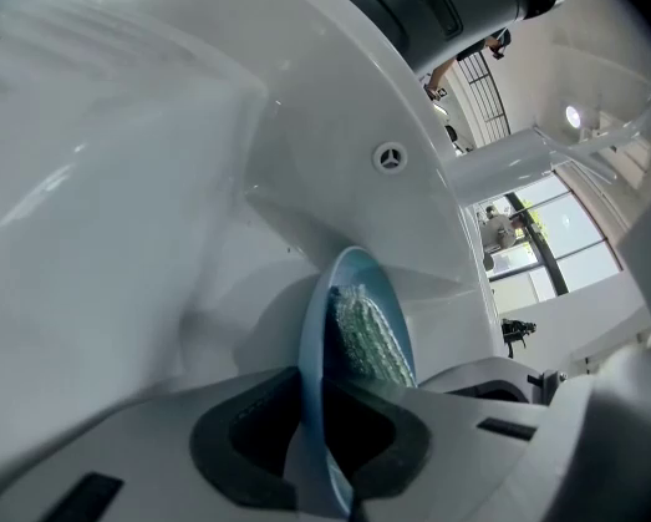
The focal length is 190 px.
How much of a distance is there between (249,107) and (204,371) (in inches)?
6.44

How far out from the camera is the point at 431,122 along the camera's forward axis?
176mm

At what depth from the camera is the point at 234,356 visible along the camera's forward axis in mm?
112

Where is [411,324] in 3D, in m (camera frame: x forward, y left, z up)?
(0.298, -0.148, -0.105)

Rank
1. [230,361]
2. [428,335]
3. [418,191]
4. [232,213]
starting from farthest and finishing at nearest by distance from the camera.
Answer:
[428,335]
[418,191]
[232,213]
[230,361]

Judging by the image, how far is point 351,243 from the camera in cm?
20.7

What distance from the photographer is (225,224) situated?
0.126 metres

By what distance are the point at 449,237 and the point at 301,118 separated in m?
0.194

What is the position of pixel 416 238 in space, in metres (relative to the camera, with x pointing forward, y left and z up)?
(0.204, -0.102, 0.026)

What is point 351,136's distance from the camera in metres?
0.126

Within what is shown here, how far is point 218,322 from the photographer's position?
0.361 ft

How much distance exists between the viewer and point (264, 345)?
134mm

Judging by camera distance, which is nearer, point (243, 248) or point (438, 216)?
point (243, 248)

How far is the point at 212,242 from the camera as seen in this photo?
0.113 metres

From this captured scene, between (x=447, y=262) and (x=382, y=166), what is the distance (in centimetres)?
16.4

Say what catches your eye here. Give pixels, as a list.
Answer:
- plate [318, 373]

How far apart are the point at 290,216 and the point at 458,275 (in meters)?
0.253

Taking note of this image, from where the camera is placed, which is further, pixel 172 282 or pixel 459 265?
pixel 459 265
